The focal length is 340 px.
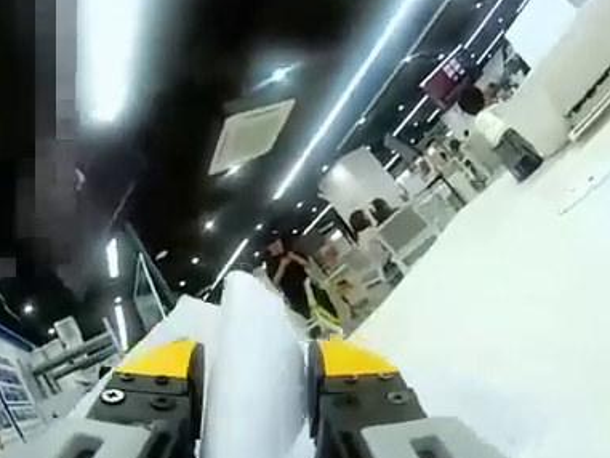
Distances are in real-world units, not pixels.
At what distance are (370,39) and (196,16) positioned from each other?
220.7 centimetres

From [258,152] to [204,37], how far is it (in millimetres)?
1745

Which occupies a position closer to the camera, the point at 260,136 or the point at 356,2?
the point at 356,2

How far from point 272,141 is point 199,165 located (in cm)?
90.8

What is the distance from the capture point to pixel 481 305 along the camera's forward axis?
32.5cm

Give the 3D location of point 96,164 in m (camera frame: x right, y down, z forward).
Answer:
(-0.480, -0.143, 0.665)

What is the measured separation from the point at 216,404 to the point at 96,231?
2.603 ft

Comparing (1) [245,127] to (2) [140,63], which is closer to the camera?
(2) [140,63]

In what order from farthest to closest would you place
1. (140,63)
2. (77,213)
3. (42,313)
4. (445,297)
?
(42,313) → (140,63) → (77,213) → (445,297)

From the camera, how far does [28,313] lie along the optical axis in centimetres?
328.9

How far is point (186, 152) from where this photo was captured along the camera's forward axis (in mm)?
3128

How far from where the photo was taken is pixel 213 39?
223.3cm

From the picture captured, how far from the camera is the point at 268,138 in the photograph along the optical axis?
12.041 ft

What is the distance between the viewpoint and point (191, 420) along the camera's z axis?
7.2 cm

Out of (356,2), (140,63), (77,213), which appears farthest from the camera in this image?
(356,2)

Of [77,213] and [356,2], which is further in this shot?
[356,2]

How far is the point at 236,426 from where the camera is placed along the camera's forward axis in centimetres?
8.2

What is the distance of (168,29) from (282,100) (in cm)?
158.3

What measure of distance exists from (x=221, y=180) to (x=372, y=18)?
2.58m

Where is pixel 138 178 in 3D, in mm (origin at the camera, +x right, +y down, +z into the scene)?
(-351, -103, 648)

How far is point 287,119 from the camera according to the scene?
12.262ft

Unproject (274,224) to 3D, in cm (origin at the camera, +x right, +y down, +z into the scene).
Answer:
(-50.6, -6.6, 563.1)

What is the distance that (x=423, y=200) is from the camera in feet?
11.00
